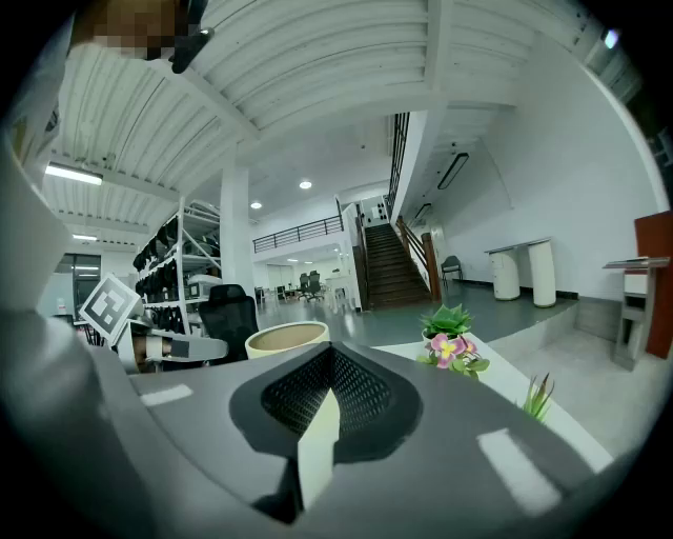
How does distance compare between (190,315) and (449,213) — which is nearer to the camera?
(190,315)

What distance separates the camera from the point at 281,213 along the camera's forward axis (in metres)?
6.357

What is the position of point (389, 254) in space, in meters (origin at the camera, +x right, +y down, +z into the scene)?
(1.447, -0.284, 4.068)

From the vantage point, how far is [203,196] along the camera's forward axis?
1.869 metres

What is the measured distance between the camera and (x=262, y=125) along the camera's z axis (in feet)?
4.510

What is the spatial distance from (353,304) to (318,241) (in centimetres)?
336.8

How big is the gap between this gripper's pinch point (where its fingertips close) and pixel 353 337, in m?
2.013

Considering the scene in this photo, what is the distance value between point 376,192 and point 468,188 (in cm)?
381.3

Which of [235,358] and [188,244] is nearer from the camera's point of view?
[235,358]

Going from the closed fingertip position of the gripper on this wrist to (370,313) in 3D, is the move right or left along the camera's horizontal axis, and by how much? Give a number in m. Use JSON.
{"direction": "right", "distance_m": 0.654}

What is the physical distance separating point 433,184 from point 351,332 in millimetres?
3414

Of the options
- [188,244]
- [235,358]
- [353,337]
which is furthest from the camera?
[353,337]

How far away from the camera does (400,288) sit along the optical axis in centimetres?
305.0

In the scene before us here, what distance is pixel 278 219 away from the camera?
6367mm

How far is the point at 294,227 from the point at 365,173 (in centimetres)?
339.3

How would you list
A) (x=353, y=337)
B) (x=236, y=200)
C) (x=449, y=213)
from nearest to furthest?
(x=236, y=200) → (x=353, y=337) → (x=449, y=213)

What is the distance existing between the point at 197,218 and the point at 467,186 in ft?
13.310

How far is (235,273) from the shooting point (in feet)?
4.547

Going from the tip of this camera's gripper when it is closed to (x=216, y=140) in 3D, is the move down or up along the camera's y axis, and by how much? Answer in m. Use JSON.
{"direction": "up", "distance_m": 1.518}

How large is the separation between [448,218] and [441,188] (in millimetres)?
862

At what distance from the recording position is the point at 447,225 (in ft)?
10.895

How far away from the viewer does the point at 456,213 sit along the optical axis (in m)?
2.810

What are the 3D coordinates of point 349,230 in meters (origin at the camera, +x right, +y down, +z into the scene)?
(0.295, -0.696, 3.112)

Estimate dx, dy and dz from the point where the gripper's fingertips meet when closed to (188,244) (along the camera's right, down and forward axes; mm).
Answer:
(-1455, -255, 1149)

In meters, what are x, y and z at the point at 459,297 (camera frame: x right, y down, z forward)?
(2.164, 0.566, 2.334)

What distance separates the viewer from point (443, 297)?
2577 mm

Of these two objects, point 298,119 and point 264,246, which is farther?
point 264,246
